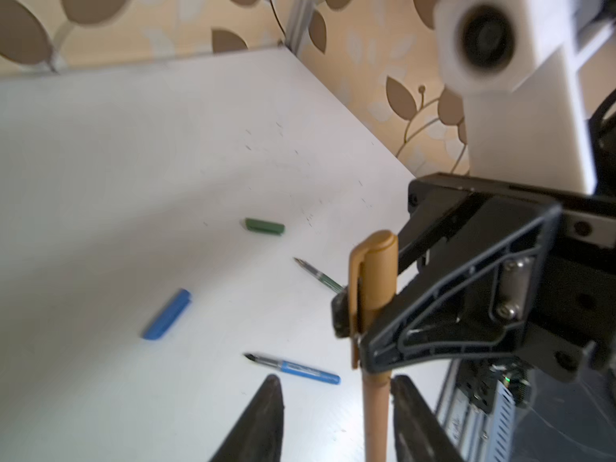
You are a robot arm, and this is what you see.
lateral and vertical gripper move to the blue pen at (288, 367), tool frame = 59 mm left / 186 mm down.
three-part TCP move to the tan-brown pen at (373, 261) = 12 mm right / 42 mm up / 14 mm forward.
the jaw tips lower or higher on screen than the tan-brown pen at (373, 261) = Lower.
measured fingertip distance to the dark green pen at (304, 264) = 311 mm.
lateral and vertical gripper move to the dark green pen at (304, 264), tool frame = 48 mm left / 125 mm down.
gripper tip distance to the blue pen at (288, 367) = 252 mm.
